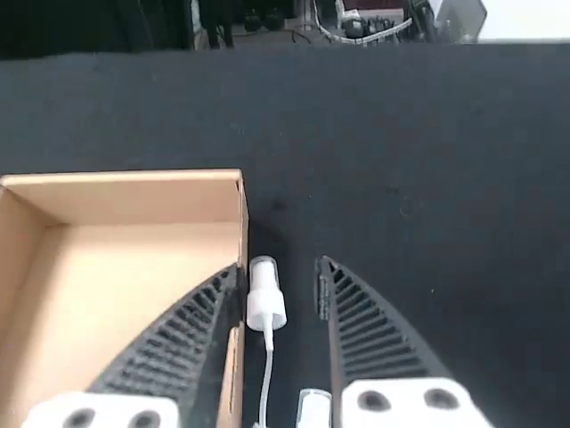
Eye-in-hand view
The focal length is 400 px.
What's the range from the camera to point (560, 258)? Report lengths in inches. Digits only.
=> 10.4
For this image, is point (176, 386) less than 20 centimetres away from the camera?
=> yep
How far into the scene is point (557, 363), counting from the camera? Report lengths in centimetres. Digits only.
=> 23.0
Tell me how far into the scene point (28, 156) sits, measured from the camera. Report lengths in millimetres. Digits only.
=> 324
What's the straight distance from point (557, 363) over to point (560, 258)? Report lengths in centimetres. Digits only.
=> 6.9
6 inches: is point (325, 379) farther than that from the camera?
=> yep
